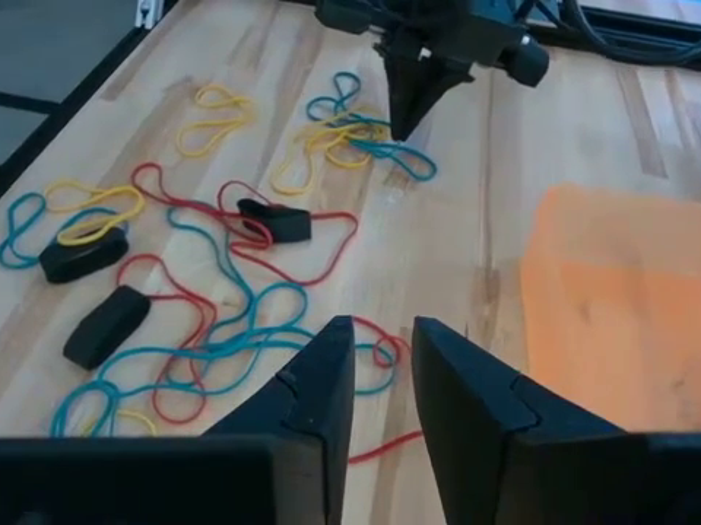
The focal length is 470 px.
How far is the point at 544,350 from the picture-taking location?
317 millimetres

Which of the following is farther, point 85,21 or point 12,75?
point 85,21

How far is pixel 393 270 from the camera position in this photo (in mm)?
349

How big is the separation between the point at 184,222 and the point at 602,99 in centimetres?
43.8

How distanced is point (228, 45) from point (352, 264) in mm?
315

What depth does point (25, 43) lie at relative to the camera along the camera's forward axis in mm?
1939

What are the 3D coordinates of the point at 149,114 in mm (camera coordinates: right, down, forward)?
(-183, -135, 432)

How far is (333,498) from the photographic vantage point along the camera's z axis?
0.211 ft

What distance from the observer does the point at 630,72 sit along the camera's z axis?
538 millimetres

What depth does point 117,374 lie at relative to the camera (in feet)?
0.943

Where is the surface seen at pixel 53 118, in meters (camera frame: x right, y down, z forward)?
(-0.265, -0.128, 0.419)

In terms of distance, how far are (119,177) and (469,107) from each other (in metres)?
0.330

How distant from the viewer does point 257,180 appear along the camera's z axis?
39.3 centimetres

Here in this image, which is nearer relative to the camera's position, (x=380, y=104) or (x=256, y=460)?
(x=256, y=460)

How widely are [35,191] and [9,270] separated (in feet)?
0.244

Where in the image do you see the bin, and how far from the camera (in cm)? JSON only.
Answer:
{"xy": [654, 305], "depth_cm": 34.5}

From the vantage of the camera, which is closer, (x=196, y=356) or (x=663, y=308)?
(x=196, y=356)

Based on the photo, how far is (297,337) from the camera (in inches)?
12.24
